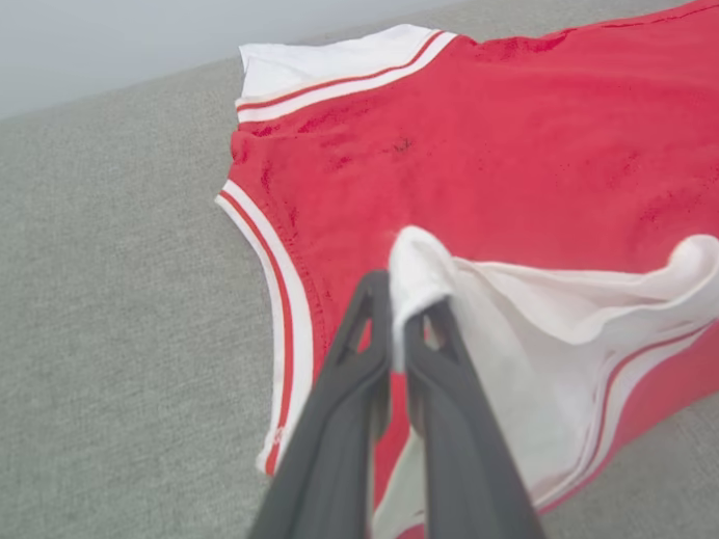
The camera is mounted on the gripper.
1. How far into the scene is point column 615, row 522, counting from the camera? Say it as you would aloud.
eighteen centimetres
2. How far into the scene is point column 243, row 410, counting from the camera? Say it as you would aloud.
twenty-two centimetres
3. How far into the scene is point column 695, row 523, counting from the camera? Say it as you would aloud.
eighteen centimetres
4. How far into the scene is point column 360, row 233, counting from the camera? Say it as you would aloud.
twenty-six centimetres
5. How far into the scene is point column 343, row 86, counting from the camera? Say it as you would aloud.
thirty-three centimetres
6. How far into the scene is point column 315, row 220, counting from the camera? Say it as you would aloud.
twenty-seven centimetres
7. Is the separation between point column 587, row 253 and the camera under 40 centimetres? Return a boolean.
true
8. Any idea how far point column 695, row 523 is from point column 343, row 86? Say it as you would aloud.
thirty centimetres
